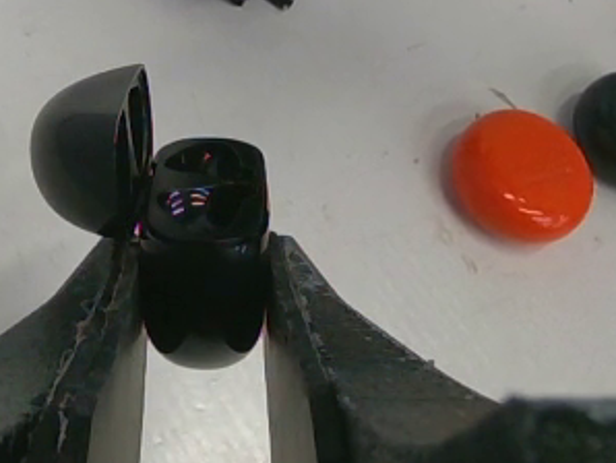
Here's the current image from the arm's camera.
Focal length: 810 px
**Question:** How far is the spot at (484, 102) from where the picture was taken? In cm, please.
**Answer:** 31.6

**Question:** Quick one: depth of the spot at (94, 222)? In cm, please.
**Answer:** 12.6

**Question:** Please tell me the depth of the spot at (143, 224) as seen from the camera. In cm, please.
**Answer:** 12.3

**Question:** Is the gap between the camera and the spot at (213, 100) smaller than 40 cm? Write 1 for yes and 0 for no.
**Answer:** 1

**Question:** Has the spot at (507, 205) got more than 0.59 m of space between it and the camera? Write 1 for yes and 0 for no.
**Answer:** 0

